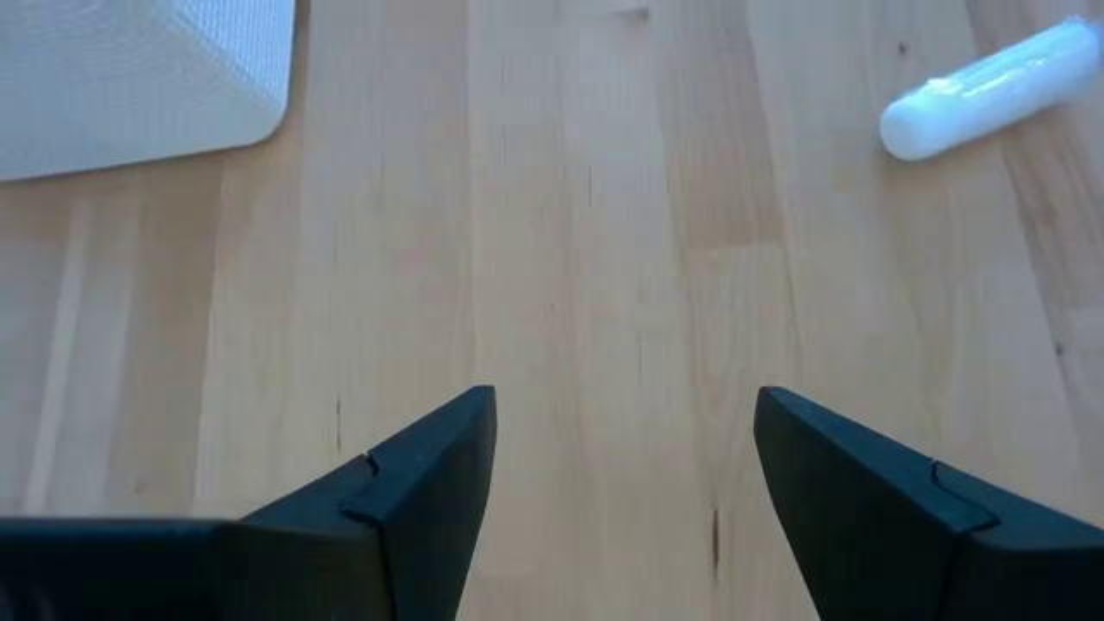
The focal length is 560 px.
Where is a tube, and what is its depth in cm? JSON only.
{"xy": [991, 90], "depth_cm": 22.5}
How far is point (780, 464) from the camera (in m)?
0.093
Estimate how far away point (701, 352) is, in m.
0.243
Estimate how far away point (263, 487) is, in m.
0.258
